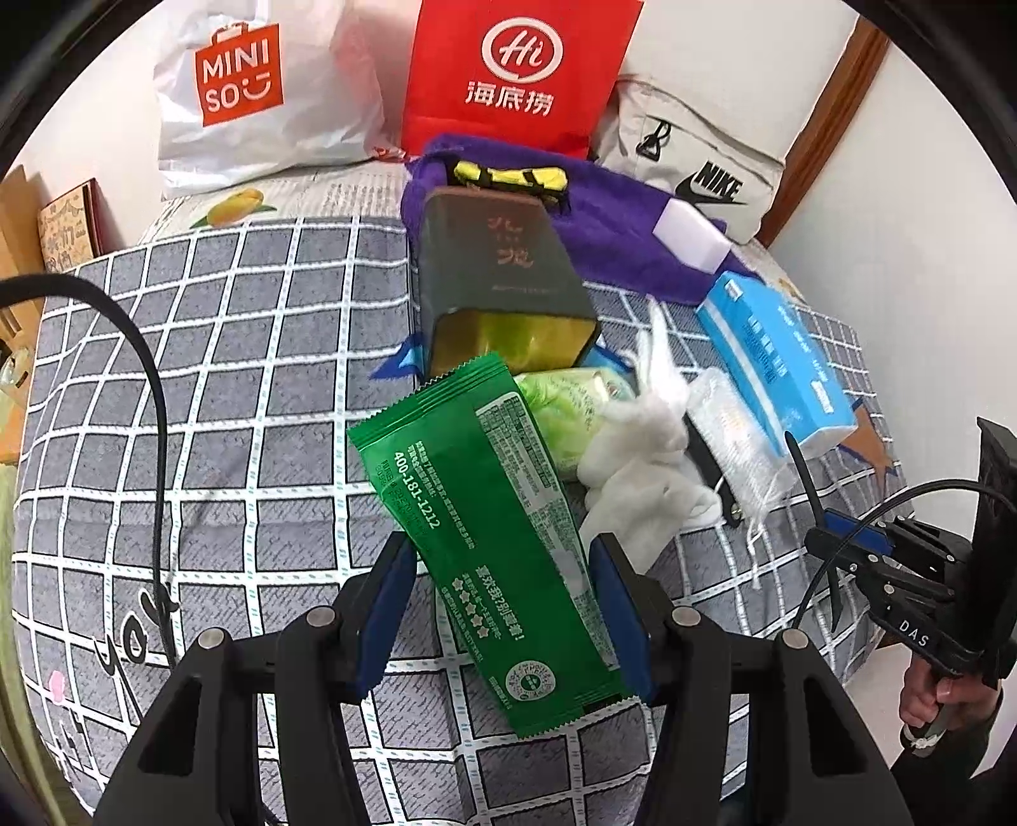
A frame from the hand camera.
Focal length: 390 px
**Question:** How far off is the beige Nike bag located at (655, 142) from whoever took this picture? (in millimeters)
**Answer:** ~355 mm.

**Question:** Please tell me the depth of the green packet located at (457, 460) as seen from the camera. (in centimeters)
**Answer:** ~10.6 cm.

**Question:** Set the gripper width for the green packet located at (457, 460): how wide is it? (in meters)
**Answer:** ~0.044 m.

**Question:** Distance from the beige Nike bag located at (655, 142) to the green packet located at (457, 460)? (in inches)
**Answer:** ~19.7 in.

